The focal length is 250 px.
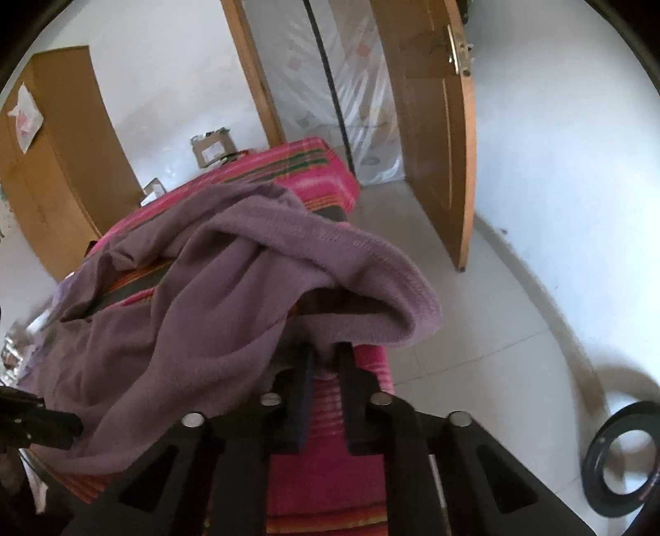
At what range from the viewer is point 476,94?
29.89 inches

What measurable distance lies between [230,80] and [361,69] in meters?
0.840

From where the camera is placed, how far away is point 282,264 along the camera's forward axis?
0.395 ft

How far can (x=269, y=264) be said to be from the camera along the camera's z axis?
123 mm

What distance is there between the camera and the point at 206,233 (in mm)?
136

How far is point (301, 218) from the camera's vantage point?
0.408ft

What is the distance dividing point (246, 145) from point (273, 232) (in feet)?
4.837

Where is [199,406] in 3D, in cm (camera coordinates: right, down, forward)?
(-5.8, 5.5, 9.4)

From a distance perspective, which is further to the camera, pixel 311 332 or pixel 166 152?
pixel 166 152

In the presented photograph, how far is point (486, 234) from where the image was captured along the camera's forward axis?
1.128 m

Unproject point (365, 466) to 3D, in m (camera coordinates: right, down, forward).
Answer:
(0.016, 0.083, 0.092)

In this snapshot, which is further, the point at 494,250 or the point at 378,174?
the point at 378,174

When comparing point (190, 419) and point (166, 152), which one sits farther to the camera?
point (166, 152)

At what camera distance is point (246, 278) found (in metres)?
0.122

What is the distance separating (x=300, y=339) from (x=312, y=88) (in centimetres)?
175.9

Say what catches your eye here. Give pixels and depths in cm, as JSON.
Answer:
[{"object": "wooden door", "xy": [433, 136], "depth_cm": 92.8}]

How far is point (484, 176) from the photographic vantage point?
1002 mm

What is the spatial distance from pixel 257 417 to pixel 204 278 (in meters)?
0.080
